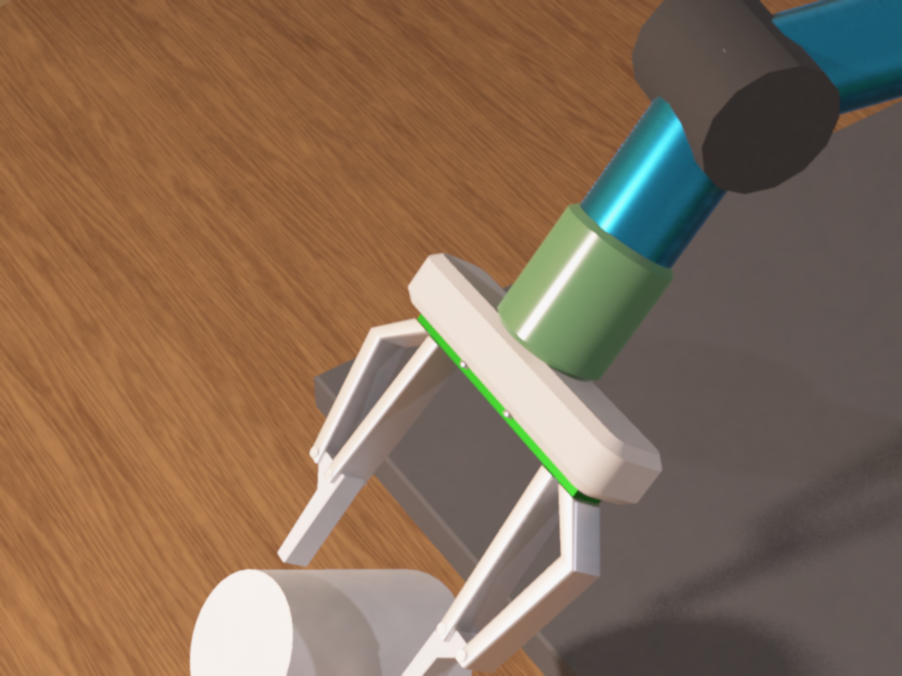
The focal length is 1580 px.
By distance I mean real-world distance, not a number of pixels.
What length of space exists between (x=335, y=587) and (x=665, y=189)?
0.699 feet

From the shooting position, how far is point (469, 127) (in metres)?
2.61

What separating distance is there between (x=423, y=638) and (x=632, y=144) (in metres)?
0.22

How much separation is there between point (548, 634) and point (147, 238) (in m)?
1.69

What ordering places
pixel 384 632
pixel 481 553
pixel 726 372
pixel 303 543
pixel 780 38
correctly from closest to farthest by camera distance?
pixel 780 38
pixel 384 632
pixel 303 543
pixel 481 553
pixel 726 372

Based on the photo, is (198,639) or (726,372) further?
(726,372)

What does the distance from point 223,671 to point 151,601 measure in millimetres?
1331

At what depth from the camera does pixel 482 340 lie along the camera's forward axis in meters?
0.63

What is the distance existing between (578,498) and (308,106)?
212.5 cm

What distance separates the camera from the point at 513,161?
2.55m

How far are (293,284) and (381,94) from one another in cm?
48.8

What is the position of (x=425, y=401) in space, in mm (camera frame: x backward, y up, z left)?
(-676, -27, 11)

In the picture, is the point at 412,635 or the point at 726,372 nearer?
the point at 412,635

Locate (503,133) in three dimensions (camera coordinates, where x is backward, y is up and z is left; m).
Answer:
(-2.600, 0.336, -0.086)

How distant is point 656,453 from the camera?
0.59 metres

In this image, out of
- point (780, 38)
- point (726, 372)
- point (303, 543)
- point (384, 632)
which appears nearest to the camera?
point (780, 38)

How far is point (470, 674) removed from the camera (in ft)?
2.21

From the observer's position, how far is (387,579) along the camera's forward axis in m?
0.68

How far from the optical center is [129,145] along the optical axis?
2.57 meters

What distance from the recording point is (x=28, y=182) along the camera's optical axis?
8.216 feet

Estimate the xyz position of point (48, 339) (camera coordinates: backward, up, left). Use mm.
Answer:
(-2254, -2, 574)

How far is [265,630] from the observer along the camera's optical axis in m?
0.63
